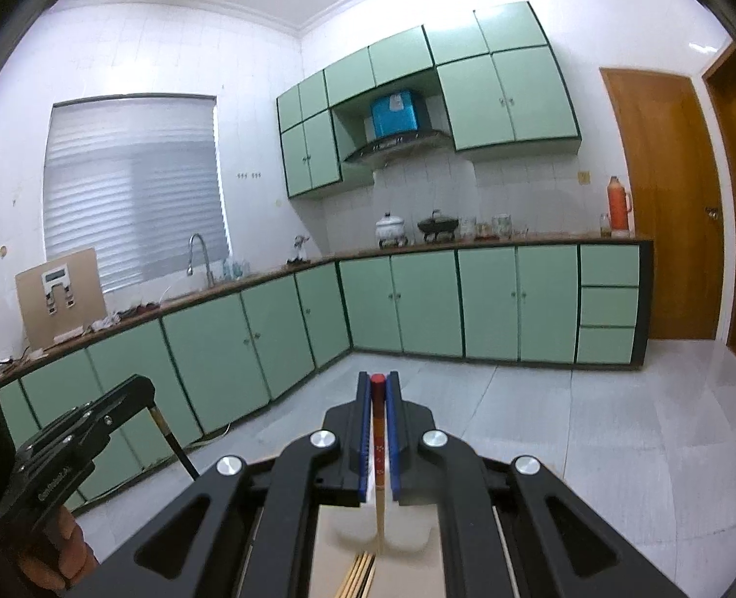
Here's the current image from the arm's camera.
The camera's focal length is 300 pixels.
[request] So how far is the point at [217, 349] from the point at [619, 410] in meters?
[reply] 2.08 m.
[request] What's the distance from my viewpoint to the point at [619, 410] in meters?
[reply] 0.99 m.
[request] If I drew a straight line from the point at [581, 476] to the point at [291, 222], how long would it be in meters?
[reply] 2.68 m.
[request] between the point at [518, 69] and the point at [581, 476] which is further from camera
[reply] The point at [518, 69].
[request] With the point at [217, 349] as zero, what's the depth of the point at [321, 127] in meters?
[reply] 0.66 m.
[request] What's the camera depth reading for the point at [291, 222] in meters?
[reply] 2.55 m.
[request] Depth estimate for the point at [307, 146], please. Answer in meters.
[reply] 2.23 m.
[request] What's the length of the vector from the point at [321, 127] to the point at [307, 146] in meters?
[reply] 0.21 m.
